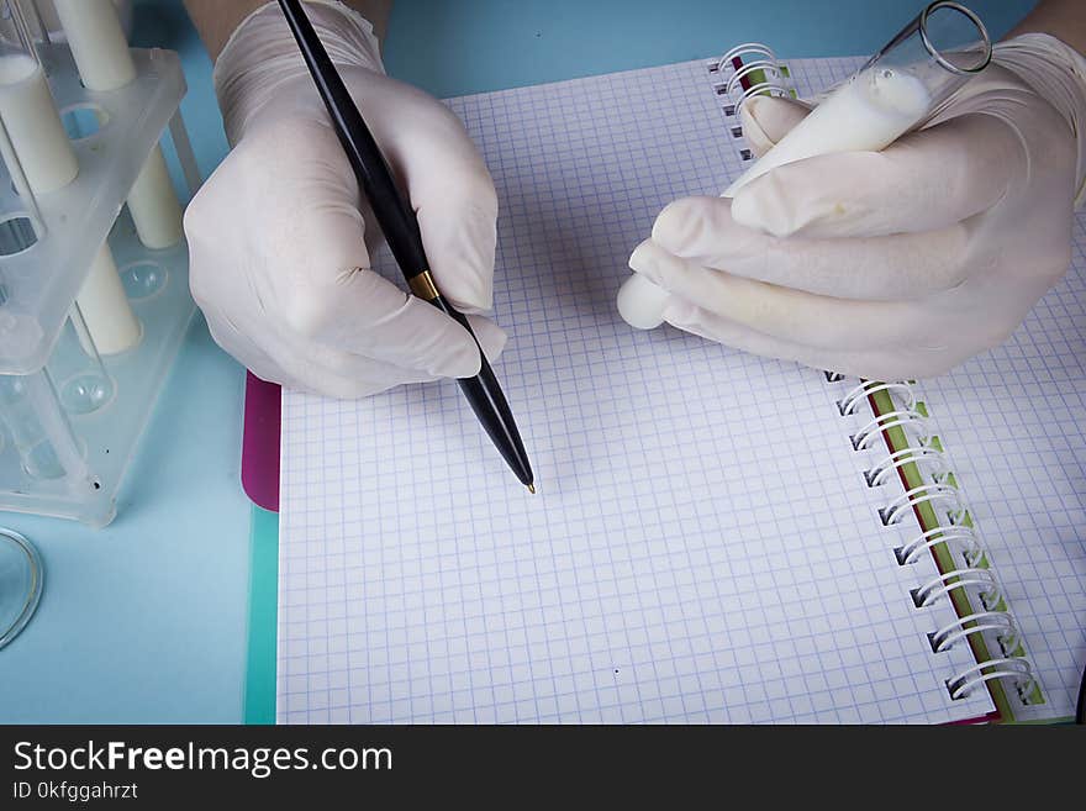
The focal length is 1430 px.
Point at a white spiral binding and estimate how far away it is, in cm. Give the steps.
Position in the image: (901, 457)
Edge pixels: (733, 52), (1024, 699)
Size in pixels = sqrt((1024 - 733)^2 + (699 - 52)^2) = 709 px
Actual size: about 18.5 cm
Distance from the camera = focal length * actual size / size in pixels = 1430 * 18.5 / 709 = 37.3 cm
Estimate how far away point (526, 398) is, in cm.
39.6
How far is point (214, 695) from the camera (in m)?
0.371
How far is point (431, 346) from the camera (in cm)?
36.1
